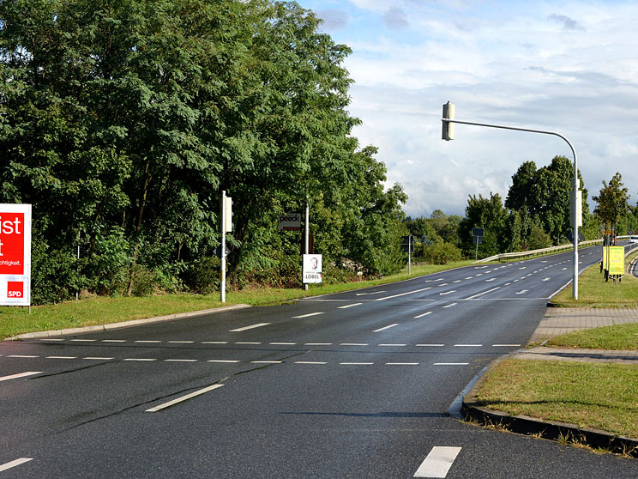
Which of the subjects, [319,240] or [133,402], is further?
[319,240]

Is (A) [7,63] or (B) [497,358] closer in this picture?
(B) [497,358]

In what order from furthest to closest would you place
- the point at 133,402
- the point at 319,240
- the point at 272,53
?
the point at 319,240, the point at 272,53, the point at 133,402

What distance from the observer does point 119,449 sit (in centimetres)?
699

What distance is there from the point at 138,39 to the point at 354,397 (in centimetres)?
1968

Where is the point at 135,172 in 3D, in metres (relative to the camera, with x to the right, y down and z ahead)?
(-6.52, -2.41, 28.90)

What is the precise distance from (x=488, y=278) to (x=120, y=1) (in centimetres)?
3056

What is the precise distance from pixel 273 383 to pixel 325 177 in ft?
79.2

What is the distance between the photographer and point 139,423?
26.8 ft

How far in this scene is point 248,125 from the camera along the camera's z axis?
31319mm

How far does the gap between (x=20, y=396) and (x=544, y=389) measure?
6334 mm

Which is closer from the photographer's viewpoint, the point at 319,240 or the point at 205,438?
the point at 205,438

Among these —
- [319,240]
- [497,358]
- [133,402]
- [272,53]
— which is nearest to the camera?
[133,402]

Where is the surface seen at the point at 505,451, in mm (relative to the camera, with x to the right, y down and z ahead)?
(1615, 1832, 6770)

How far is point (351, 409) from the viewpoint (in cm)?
883

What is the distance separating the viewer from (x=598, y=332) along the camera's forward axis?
16.1m

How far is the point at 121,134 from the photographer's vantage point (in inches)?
1003

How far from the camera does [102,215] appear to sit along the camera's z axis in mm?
29599

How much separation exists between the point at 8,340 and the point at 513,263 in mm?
63315

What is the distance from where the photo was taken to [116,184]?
27.0m

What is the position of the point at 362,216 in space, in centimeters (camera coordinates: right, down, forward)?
(299, -156, 5449)

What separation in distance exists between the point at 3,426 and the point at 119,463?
7.42ft

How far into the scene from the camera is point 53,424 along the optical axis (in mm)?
8167
